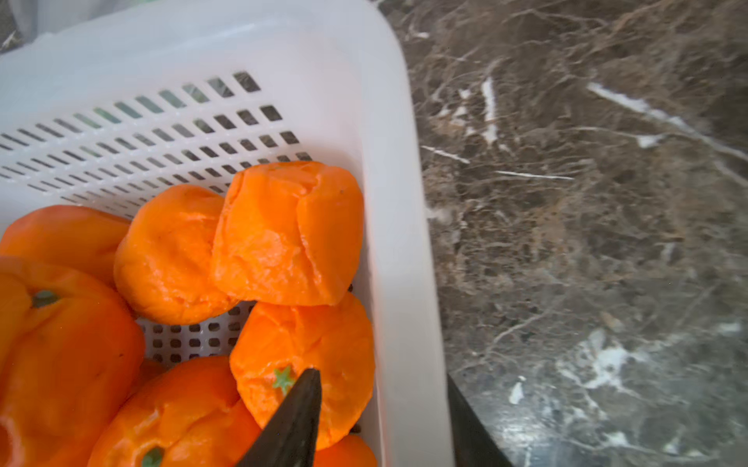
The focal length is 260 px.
**Question:** Along the approach vector, what's the offset from the TCP to the orange seen at (289, 236)?
**Answer:** Around 23 mm to go.

**Question:** Measure the gap from the fingertips to the white basket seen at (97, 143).
**Answer:** 147 mm.

**Question:** Does the hand's line of travel pass the orange seen at (289, 236) at a distance of 20 mm or less? Return a boolean.
**Answer:** False

